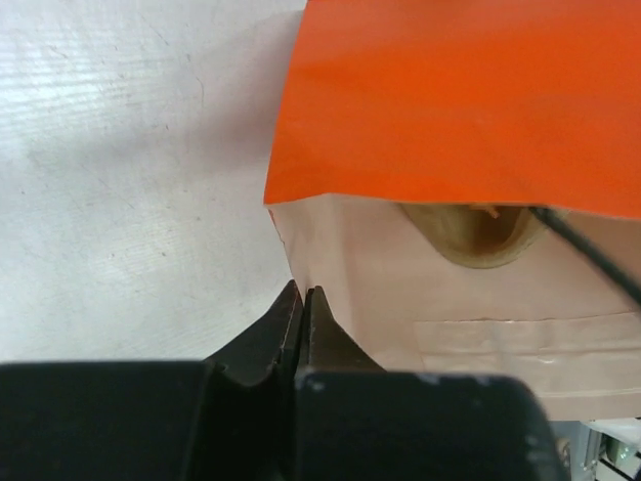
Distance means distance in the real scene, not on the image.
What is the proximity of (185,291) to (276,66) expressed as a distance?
20.0 centimetres

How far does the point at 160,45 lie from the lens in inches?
11.19

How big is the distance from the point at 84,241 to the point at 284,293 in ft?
0.758

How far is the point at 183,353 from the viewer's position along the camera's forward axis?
352 mm

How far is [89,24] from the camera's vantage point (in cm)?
26.3

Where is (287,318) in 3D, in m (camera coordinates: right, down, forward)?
(-0.009, 0.020, 0.105)

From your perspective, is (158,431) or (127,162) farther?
(127,162)

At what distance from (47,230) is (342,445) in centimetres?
31.9

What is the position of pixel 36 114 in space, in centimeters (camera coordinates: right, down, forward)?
(-18.6, -8.3, 26.2)

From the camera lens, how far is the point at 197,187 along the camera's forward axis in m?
0.322

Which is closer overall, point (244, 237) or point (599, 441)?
point (244, 237)

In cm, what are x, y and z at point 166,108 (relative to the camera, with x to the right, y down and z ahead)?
(-11.4, -9.7, 29.7)

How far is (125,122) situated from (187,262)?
0.117 meters

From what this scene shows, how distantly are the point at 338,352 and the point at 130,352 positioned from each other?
0.994ft

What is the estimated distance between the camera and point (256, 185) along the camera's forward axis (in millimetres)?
344

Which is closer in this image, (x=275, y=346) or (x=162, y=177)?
(x=275, y=346)

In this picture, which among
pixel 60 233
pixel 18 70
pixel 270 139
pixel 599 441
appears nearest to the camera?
pixel 18 70

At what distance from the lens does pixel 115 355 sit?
0.325 m

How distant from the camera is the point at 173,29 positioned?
286mm

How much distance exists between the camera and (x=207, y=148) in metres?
0.318

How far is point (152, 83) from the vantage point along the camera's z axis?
288 millimetres

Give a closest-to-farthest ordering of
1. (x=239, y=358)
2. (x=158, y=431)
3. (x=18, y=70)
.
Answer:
(x=158, y=431), (x=239, y=358), (x=18, y=70)

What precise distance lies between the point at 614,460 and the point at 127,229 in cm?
107.8
